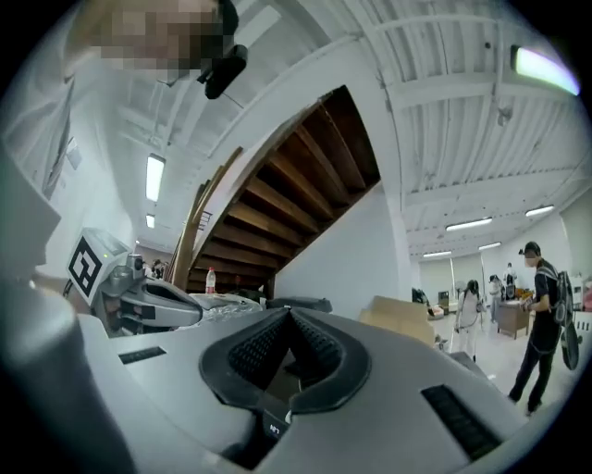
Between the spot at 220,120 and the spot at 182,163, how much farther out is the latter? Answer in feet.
around 1.5 ft
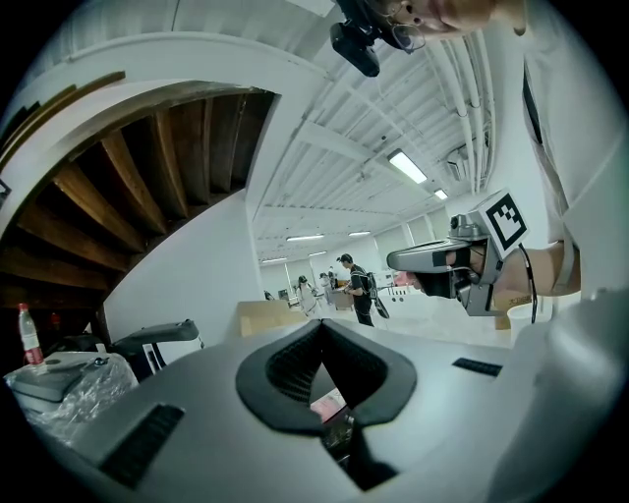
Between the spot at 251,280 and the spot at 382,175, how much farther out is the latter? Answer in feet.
around 2.3 ft
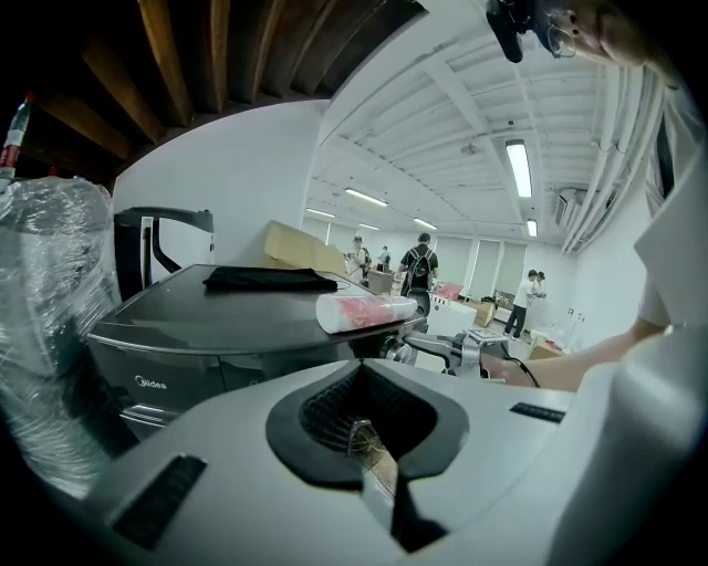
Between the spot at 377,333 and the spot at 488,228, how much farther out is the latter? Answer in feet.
around 12.6 ft
